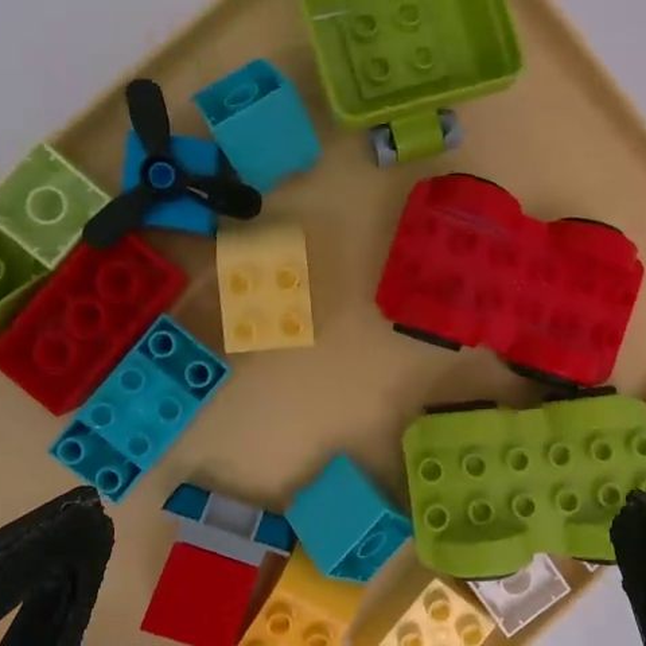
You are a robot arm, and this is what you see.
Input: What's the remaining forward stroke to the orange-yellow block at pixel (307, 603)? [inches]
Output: about 2.3 in
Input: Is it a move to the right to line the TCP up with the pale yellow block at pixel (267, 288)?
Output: no
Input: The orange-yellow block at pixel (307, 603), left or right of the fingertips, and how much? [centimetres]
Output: left 1.9 cm
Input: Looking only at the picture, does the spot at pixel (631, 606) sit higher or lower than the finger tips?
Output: lower
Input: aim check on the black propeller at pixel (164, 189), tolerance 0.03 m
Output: no
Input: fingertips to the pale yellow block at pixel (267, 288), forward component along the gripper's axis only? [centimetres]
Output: about 10.4 cm
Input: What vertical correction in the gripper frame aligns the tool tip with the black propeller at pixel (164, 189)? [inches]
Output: up 1.4 in
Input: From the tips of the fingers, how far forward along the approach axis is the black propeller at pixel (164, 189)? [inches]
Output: about 4.4 in
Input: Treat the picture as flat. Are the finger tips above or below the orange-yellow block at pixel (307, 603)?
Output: above
